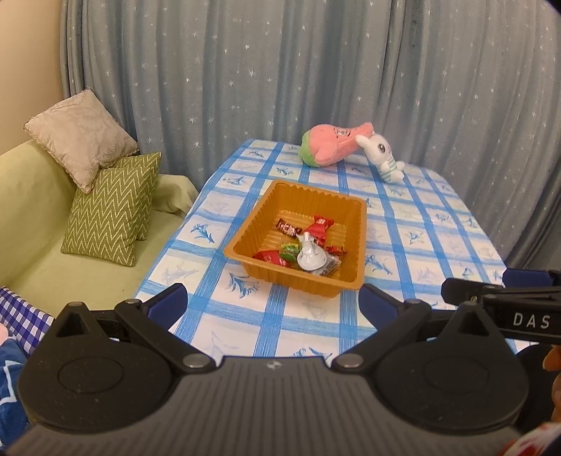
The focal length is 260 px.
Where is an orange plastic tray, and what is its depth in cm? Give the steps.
Location: (258, 225)
Edge pixels: (242, 224), (364, 252)
Apparent size = √((364 - 242)² + (252 - 224)²) = 125 px
Actual size ≈ 21.4 cm
Distance = focal length · actual size / apparent size = 260 · 21.4 / 125 = 44.5 cm
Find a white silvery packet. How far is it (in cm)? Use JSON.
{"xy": [310, 254], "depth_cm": 44.6}
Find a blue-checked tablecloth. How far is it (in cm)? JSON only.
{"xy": [421, 232], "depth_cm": 58.0}
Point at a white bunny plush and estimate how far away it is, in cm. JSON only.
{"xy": [384, 158], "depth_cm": 72.8}
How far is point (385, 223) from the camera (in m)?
0.600
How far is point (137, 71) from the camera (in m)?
0.921
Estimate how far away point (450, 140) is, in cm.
90.3
